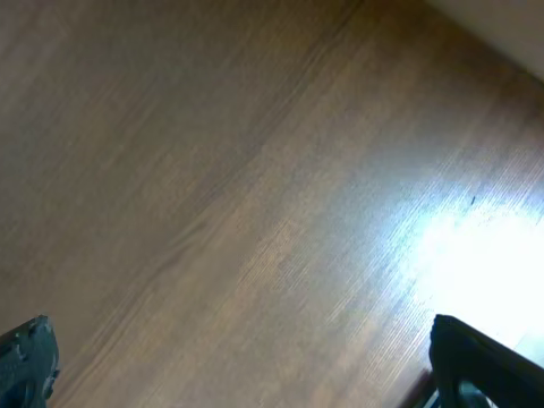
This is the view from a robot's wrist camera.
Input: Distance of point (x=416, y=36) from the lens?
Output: 46.2 cm
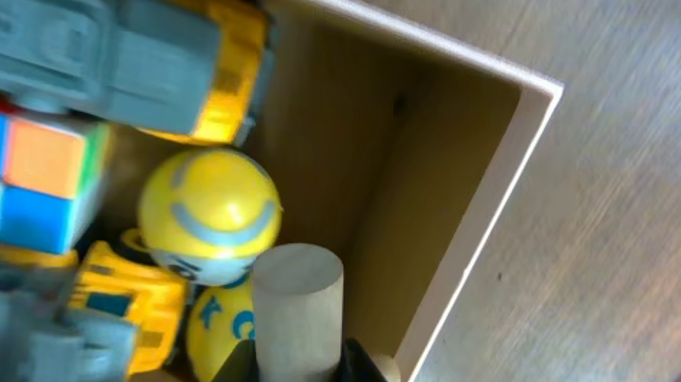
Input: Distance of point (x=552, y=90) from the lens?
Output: 12.5 cm
